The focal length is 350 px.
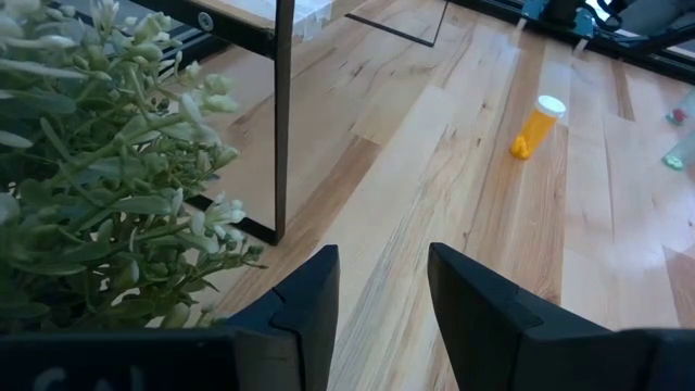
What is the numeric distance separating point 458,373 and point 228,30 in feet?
0.521

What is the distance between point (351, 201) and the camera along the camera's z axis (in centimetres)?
28.6

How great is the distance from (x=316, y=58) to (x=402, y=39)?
152 millimetres

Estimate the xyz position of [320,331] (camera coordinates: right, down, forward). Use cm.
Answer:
(-0.7, 2.9, 7.7)

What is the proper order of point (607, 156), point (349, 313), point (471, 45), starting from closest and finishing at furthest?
1. point (349, 313)
2. point (607, 156)
3. point (471, 45)

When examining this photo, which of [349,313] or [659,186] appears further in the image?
[659,186]

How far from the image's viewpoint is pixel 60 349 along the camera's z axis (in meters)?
0.036

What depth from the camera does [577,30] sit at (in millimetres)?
602

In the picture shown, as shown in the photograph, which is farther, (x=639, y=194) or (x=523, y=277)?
(x=639, y=194)

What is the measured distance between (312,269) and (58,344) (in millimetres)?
54

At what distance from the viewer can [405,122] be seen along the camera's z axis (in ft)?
1.221

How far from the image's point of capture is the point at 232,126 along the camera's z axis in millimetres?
322

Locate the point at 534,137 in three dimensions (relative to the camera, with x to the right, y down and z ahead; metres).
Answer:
(0.182, -0.061, 0.346)

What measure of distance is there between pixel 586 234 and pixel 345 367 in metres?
0.246

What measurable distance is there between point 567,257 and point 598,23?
544mm

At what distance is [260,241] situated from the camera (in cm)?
24.6

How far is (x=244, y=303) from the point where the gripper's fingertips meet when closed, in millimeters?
137

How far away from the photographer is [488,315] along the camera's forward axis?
0.223ft

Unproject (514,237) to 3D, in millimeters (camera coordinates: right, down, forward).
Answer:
(135, 32, 290)

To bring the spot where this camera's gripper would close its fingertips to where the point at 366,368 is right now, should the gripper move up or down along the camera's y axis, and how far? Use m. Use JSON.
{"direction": "down", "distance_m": 0.079}

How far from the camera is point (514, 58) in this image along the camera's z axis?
535mm

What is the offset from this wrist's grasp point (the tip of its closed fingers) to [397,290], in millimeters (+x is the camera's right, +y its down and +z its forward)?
(22, 43, 130)

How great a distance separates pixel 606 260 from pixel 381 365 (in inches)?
8.61

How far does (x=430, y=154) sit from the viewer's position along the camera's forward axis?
13.53 inches

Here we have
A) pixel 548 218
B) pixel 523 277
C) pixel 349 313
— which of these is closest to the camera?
pixel 349 313

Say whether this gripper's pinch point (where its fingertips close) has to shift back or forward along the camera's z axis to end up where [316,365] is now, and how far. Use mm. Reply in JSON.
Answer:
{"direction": "back", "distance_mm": 36}

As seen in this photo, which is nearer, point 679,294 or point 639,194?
point 679,294
